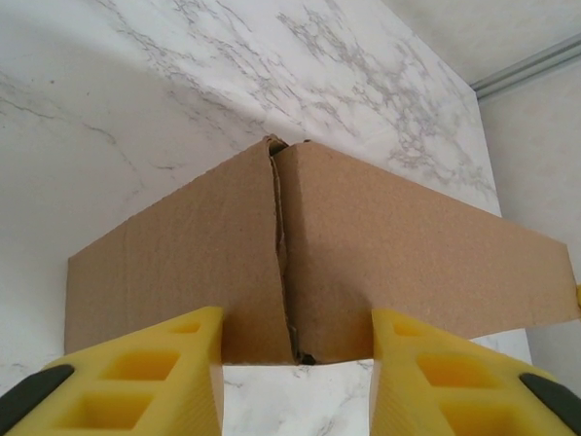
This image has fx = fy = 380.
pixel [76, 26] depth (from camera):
22 cm
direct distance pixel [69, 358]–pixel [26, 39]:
21 cm
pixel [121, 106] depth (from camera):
23 cm
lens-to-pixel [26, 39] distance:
20 cm
